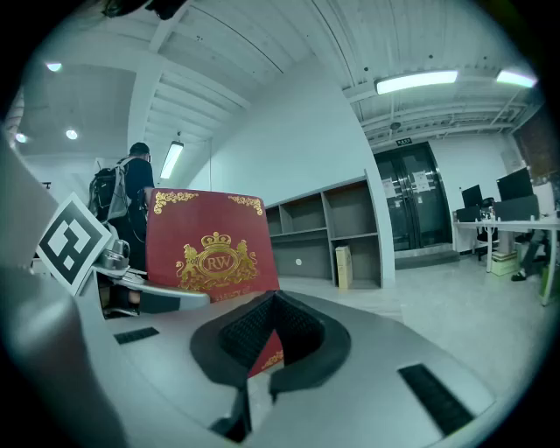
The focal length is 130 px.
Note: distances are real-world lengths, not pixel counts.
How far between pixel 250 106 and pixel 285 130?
824mm

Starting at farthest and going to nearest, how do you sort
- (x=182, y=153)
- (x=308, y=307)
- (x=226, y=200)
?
(x=182, y=153), (x=226, y=200), (x=308, y=307)

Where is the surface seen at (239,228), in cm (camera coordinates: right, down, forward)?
(-6.0, 0.6, 19.4)

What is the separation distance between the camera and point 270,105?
1113 mm

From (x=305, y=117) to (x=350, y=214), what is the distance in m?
0.854

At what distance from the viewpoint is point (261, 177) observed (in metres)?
1.193

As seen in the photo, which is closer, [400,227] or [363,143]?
[363,143]

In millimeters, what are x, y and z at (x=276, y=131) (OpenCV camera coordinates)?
(-28, -861, 1078)

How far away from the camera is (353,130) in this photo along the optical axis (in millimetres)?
696

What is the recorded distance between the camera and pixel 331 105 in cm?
76.2

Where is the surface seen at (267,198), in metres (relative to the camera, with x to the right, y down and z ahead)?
(-0.104, -0.233, 1.149)

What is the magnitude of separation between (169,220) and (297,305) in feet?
0.589

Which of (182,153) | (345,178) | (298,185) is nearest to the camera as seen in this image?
(345,178)

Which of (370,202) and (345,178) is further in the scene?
(345,178)

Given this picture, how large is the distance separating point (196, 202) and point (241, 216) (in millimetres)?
70

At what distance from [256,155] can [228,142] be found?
0.699 m

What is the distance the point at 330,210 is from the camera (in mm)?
747

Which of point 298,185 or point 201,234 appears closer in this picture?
point 201,234

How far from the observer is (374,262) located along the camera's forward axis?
632 mm

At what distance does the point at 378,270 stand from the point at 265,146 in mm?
1332

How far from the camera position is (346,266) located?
0.621 m

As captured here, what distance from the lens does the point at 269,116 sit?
1.127 meters

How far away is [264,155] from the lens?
1.163 m
